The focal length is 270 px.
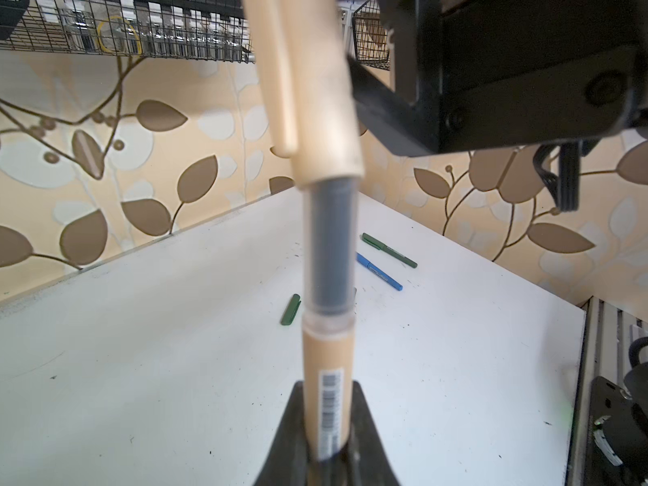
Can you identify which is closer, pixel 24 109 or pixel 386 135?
pixel 386 135

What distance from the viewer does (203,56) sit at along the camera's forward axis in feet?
1.16

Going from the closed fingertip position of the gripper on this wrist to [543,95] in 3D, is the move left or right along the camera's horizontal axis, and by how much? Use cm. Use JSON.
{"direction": "right", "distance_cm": 6.5}

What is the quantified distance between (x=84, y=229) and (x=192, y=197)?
0.19m

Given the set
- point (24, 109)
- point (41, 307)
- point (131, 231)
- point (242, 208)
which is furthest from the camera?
point (242, 208)

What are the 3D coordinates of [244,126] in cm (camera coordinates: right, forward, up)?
(-18.2, 62.5, 24.9)

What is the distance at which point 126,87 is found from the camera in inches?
17.35

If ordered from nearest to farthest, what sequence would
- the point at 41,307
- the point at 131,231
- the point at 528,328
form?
the point at 41,307 < the point at 528,328 < the point at 131,231

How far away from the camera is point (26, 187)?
0.41 metres

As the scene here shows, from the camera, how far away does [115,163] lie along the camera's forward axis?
0.48m

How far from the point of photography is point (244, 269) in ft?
1.72

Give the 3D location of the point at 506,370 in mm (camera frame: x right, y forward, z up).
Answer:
(281, 413, -184)

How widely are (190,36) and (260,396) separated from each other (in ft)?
1.42

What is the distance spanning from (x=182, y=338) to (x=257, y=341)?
11.0 cm

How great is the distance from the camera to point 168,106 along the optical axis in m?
0.50

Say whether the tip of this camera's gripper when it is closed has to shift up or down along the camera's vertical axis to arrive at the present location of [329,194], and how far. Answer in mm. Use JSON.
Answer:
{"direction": "up", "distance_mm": 58}

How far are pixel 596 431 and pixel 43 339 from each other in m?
0.76

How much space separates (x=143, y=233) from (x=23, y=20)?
375mm

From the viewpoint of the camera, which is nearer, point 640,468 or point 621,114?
point 621,114

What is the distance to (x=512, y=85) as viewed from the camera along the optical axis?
85 mm

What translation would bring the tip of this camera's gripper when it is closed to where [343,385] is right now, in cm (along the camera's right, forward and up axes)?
(0.4, -3.6, 2.2)

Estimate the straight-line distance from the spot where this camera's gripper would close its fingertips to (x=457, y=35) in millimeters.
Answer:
129

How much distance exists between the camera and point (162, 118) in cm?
49.8

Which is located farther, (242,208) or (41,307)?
(242,208)

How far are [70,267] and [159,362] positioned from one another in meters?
0.28

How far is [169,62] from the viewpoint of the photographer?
0.47m

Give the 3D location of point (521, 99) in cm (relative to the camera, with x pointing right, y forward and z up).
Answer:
(6.2, 8.4, 4.2)
